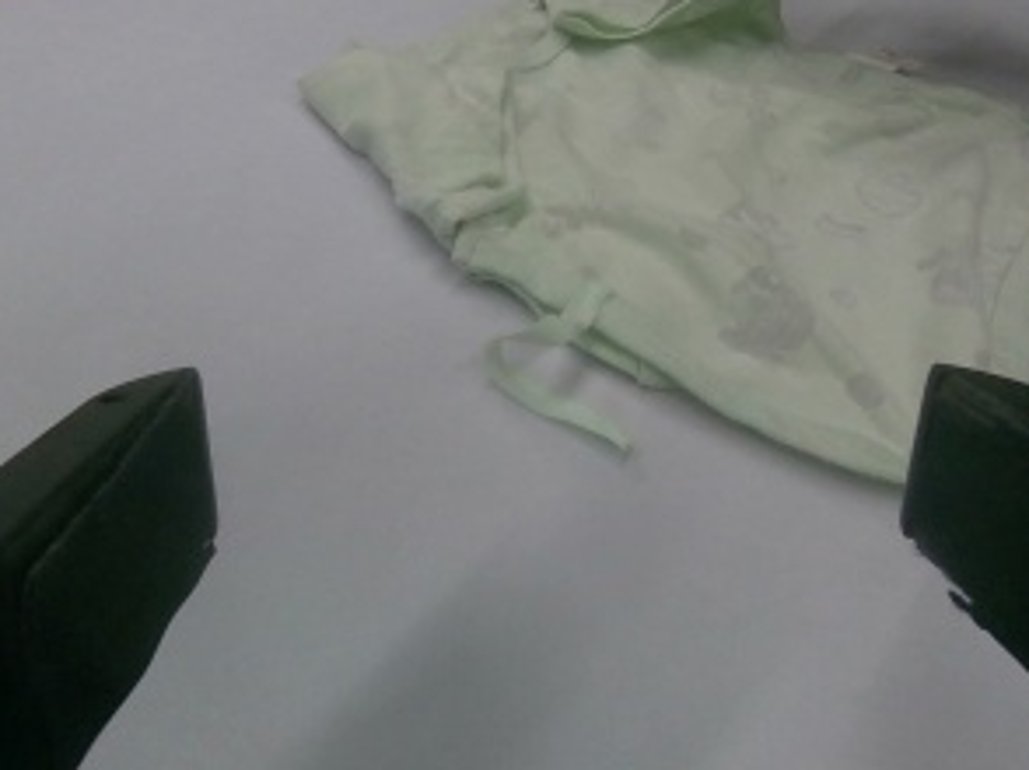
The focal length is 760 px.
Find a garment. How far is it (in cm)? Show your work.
Location: (715, 208)
Endpoints: (359, 50), (1007, 374)
Size in pixels = sqrt((1007 - 359)^2 + (374 - 50)^2) = 724 px
Real size ≈ 22.4 cm
Distance from the camera = focal length * real size / size in pixels = 760 * 22.4 / 724 = 23.5 cm
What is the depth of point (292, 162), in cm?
25.1
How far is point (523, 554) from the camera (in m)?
0.16
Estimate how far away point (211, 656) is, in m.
0.14
